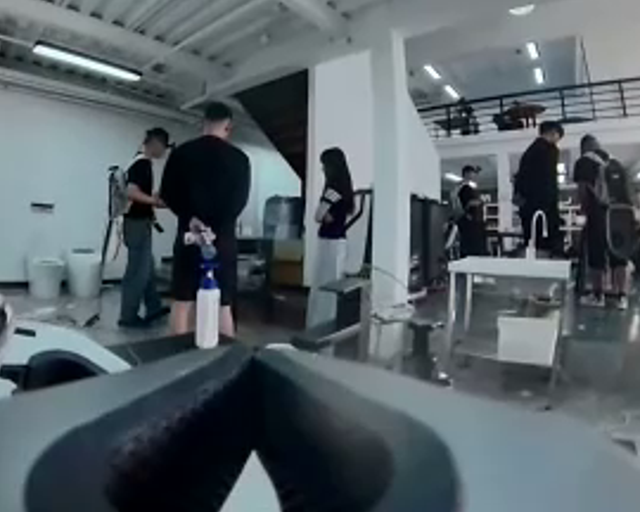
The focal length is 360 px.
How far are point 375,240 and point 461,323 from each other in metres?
0.868

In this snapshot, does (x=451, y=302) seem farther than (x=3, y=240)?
No

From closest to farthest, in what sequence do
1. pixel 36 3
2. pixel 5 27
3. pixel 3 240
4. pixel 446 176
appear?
pixel 36 3
pixel 5 27
pixel 3 240
pixel 446 176

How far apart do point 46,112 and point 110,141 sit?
894 mm

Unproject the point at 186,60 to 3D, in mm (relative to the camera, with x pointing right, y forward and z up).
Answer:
(-1390, 3181, 2033)

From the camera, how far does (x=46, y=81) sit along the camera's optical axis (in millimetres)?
2929

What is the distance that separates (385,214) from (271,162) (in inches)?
108.34

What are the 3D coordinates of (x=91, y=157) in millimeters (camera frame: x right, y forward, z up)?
(-2859, 3775, 1148)

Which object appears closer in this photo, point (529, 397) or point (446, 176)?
point (529, 397)

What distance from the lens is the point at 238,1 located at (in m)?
2.347

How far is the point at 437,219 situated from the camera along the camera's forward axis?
12.046 feet

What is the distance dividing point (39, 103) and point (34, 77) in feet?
1.250

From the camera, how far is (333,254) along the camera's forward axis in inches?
107.82

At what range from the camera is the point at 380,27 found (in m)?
2.524

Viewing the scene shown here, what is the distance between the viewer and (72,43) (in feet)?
8.882

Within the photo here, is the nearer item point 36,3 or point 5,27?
point 36,3

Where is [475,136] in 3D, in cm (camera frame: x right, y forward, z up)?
(250.2, 528.0, 179.5)

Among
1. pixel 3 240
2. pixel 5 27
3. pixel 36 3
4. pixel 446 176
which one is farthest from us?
pixel 446 176

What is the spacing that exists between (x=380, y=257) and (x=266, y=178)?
2.720 m

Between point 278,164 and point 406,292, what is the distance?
3022mm

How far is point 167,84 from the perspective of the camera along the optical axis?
3.565 m

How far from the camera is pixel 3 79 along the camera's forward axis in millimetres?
2569

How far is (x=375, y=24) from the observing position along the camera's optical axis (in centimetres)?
253.8
